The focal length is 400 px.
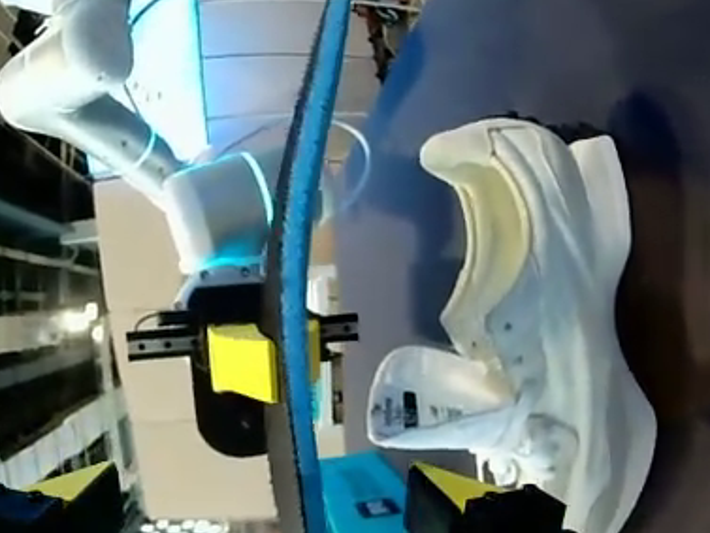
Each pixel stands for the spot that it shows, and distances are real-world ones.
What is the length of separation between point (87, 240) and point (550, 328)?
6.54 metres

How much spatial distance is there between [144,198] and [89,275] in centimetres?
452.4

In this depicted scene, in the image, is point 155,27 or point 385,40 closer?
point 155,27

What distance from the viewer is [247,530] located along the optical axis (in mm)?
3362

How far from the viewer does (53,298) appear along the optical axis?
16.207 ft

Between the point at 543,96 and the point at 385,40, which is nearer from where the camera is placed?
the point at 543,96

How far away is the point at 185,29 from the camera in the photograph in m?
1.54

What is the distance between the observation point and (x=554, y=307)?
181mm

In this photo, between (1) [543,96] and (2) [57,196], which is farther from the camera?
(2) [57,196]

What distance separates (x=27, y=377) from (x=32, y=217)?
2.43 metres

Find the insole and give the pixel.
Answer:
(300, 215)

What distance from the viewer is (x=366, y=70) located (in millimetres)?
2468

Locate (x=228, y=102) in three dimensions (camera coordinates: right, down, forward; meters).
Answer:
(-0.709, -1.017, 2.195)

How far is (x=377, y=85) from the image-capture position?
97.56 inches

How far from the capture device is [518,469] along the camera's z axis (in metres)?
0.21

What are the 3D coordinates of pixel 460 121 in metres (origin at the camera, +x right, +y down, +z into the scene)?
(0.121, -0.159, 0.408)

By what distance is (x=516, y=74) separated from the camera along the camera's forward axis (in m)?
0.30

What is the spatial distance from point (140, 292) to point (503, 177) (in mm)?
2264
